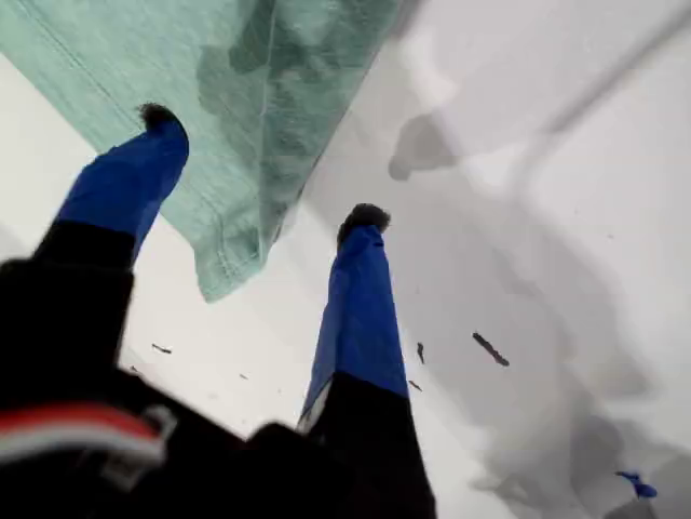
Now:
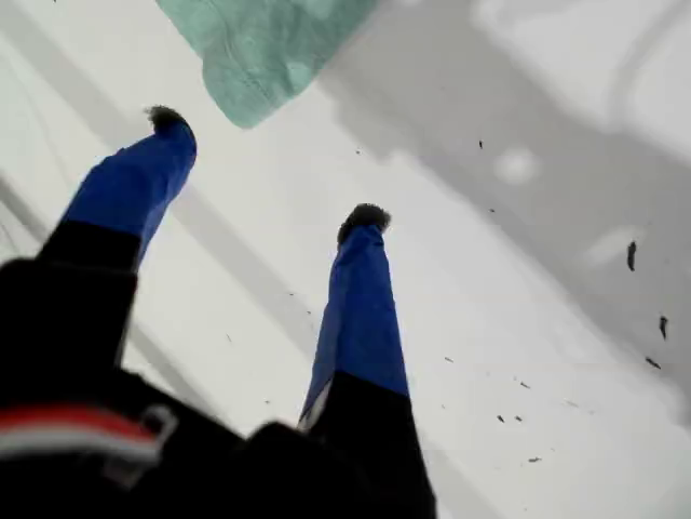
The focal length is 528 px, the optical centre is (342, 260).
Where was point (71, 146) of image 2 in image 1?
out of view
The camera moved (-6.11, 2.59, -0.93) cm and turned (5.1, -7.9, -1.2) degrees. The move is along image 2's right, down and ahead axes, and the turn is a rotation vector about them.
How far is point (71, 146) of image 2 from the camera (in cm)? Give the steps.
Match in image 1: out of view, so can't triangulate
Depth ≈ 30.5 cm
